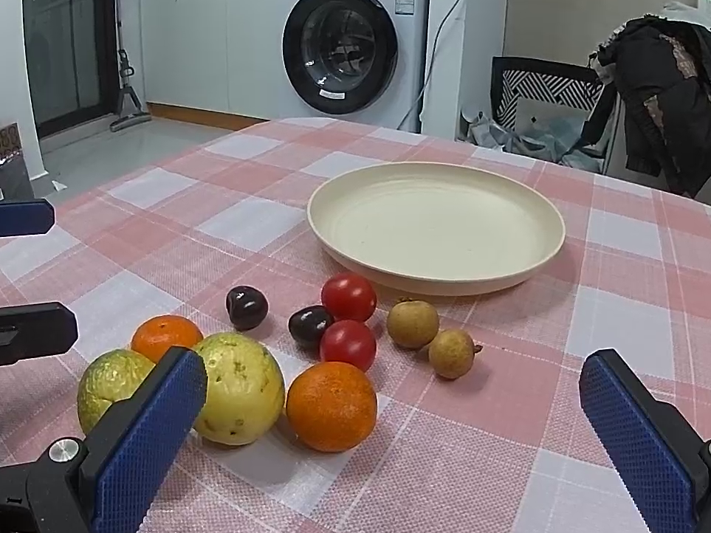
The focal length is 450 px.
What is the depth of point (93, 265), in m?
0.29
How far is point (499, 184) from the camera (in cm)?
39.0
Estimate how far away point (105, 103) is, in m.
2.03
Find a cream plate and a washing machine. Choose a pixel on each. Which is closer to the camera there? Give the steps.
Cream plate: at (415, 226), depth ≈ 35.2 cm
Washing machine: at (354, 6), depth ≈ 136.2 cm
Compare the depths: 35.2 < 136.2
Closer: cream plate
